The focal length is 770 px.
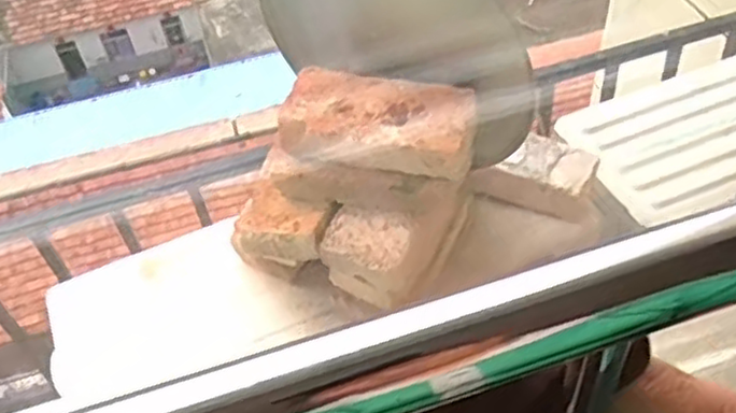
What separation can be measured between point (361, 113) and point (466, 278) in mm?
370

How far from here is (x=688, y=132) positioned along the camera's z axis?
1311 mm

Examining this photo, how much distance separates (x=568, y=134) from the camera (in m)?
1.397

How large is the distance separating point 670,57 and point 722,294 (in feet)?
4.175

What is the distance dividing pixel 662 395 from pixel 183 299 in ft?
2.849

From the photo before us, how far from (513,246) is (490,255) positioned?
0.128 feet

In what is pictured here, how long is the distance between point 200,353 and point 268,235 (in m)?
0.273

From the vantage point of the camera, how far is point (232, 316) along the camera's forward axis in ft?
3.797

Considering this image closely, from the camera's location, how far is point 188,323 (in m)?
1.145

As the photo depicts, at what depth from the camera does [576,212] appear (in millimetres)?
1160

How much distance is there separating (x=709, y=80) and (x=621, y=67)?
0.579ft

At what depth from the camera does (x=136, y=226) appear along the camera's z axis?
134.6 cm

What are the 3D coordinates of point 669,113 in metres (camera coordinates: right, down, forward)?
(0.561, -0.173, 1.425)

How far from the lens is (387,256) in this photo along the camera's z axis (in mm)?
951

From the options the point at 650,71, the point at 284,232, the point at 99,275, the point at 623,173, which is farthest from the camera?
the point at 650,71

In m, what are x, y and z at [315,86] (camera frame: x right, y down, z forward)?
(-0.067, -0.153, 0.977)

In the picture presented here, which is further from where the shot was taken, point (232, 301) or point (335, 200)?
point (232, 301)

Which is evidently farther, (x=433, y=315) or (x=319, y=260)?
(x=319, y=260)

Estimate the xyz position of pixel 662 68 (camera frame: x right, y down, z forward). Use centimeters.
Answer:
(55.9, -26.3, 145.7)

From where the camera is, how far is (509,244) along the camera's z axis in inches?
46.81

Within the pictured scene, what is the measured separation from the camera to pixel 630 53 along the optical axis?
144.6cm

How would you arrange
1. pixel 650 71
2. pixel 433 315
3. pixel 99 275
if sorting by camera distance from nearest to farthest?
pixel 433 315 → pixel 99 275 → pixel 650 71

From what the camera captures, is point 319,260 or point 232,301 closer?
point 319,260
